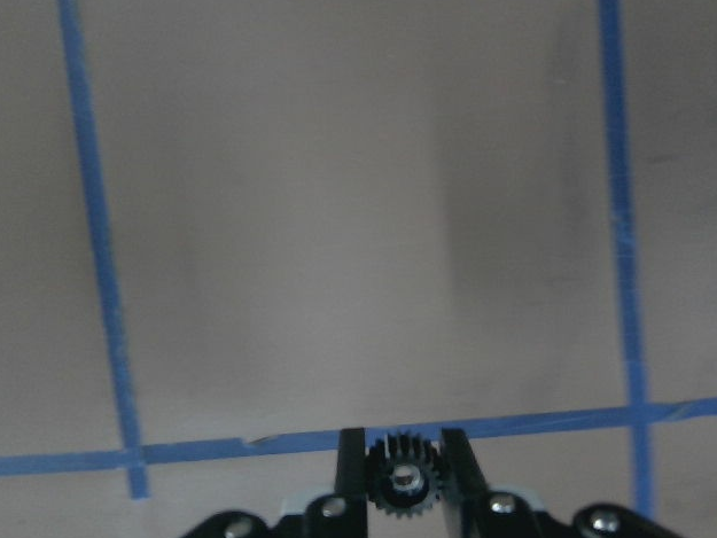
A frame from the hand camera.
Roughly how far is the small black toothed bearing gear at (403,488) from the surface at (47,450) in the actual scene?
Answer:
0.21 m.
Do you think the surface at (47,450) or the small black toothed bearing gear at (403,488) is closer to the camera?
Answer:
The small black toothed bearing gear at (403,488).
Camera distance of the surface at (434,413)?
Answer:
0.26 m.
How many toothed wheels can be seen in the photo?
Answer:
One
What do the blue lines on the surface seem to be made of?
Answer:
Blue tape
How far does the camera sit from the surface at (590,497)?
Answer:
0.26 m.
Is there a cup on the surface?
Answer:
No, there is no cup on the surface.
